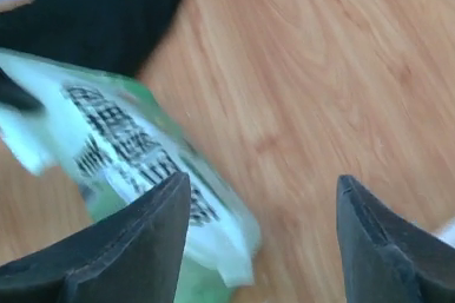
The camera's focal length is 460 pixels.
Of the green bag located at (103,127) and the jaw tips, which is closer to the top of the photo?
the green bag located at (103,127)
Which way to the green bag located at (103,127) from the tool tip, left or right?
left
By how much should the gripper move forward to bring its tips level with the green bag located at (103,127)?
120 mm
